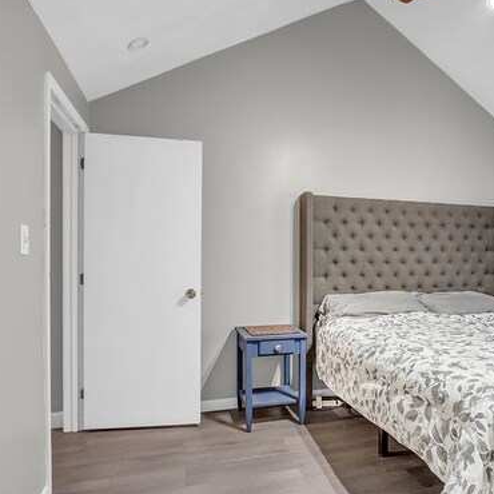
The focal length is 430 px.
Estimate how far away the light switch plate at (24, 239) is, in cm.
176.0
